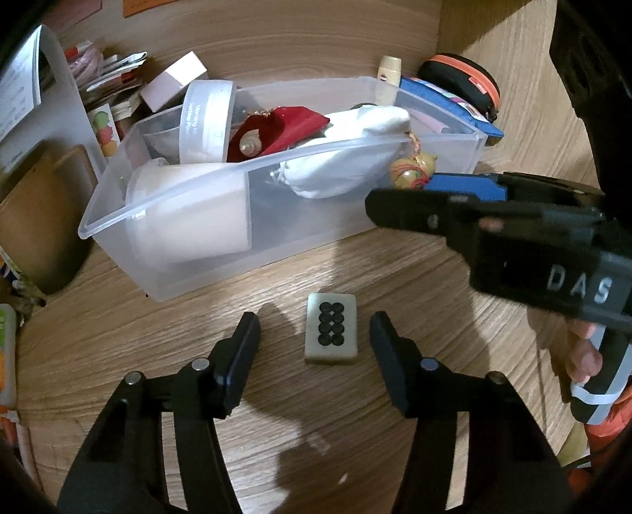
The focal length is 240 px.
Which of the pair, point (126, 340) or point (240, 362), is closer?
point (240, 362)

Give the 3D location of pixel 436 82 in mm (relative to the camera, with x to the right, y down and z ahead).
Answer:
(206, -297, 301)

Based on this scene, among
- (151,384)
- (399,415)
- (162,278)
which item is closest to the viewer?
(151,384)

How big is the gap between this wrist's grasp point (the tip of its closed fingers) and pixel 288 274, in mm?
35

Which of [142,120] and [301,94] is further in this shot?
[301,94]

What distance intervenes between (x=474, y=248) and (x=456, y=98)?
0.359 meters

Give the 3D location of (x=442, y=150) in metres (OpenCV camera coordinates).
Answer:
(0.081, -0.068, 0.131)

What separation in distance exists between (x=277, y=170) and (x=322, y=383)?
0.335 ft

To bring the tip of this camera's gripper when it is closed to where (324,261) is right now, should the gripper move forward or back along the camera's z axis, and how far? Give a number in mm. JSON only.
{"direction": "forward", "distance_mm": 26}

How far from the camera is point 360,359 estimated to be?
0.117m

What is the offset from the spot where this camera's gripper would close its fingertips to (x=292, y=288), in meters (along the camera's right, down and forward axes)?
(-0.014, -0.016, 0.013)

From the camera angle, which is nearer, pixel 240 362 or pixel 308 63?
pixel 240 362

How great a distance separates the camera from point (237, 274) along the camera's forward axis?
0.147 m

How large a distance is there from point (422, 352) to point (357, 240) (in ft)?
0.285

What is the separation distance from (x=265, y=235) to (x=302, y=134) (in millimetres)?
74

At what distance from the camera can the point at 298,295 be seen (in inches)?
5.52

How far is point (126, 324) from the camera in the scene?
0.119m

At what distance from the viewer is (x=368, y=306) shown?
0.137 metres

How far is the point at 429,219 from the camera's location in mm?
87

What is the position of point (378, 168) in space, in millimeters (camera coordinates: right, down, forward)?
(34, -48, 124)

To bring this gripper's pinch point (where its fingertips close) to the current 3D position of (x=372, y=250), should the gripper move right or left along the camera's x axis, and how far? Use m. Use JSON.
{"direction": "right", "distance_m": 0.039}

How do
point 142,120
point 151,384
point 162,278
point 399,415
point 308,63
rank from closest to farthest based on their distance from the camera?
point 151,384
point 399,415
point 162,278
point 142,120
point 308,63

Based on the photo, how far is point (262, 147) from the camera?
0.156m

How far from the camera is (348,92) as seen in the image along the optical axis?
230 millimetres

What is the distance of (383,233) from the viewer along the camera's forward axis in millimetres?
173

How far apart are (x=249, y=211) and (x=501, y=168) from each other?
1.197 ft

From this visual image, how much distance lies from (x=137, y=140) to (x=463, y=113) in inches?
15.08
